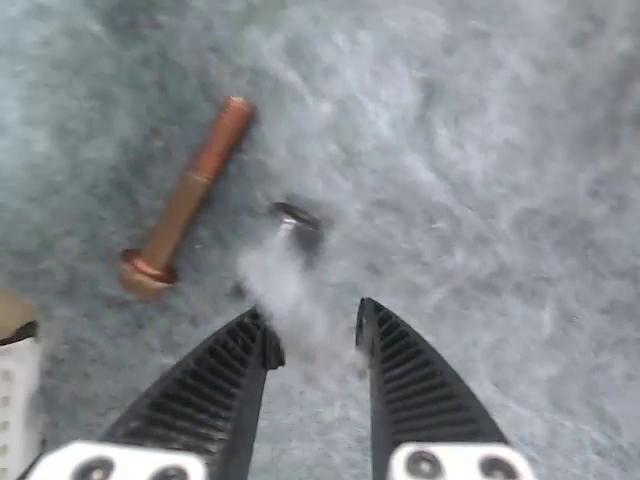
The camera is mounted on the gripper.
Query: what depth is pixel (360, 391) at
(Unit: centimeters)
Result: 18 centimeters
Query: Based on this photo, what's the distance between pixel (542, 235) and the smooth copper-coloured bolt at (185, 200), in centimeters?
Result: 12 centimeters
Query: What is the range offset of pixel (541, 107) behind pixel (390, 375), in centimeters?
Result: 5 centimeters
Query: Which is the far one, the smooth copper-coloured bolt at (185, 200) or pixel (200, 382)?
Result: the smooth copper-coloured bolt at (185, 200)
Query: how far apart pixel (200, 382) and the short dark sleeve at (295, 222)
(Unit: centimeters)
Result: 7 centimeters
Query: How far into the scene is pixel (175, 70), counting from the camera, in centimeters?
Result: 15 centimeters
Query: Distance, pixel (360, 391) to pixel (390, 375), in centimeters?
Result: 8 centimeters
Query: Pixel (319, 225) — depth, in centimeters?
Result: 16 centimeters
